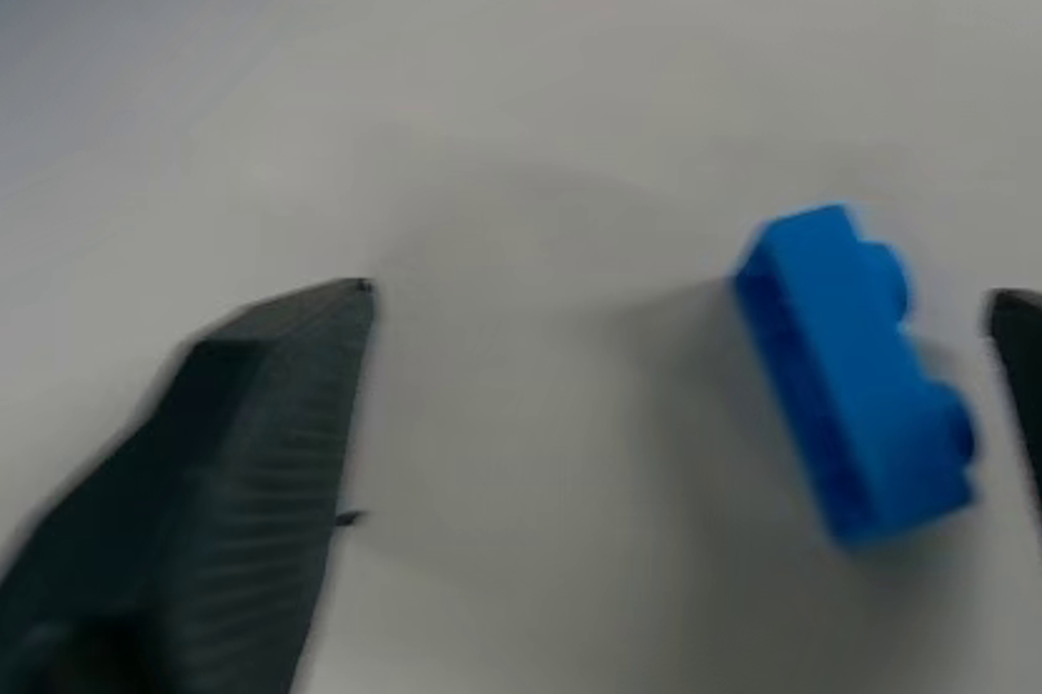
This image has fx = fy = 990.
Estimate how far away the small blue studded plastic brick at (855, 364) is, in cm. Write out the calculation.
Physical size ≈ 3.2 cm
Opposite edges: (795, 214), (919, 523)
Size in pixels = √((919 − 795)² + (523 − 214)²) = 333 px
Depth = focal length × physical size / size in pixels = 990 × 3.2 / 333 = 9.5 cm
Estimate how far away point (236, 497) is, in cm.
6.6
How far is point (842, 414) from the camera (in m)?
0.092
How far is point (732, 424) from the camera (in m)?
0.104
